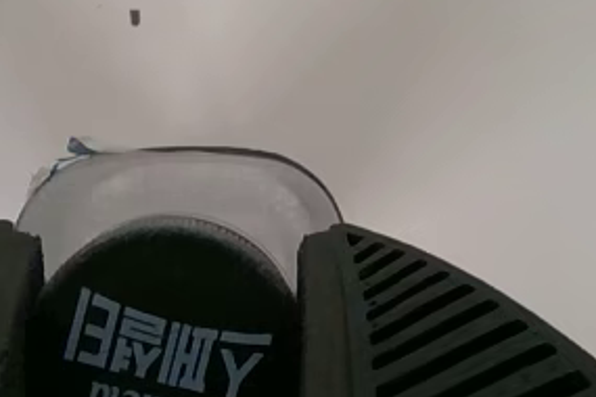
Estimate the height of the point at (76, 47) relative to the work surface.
Approx. 0.000 metres.
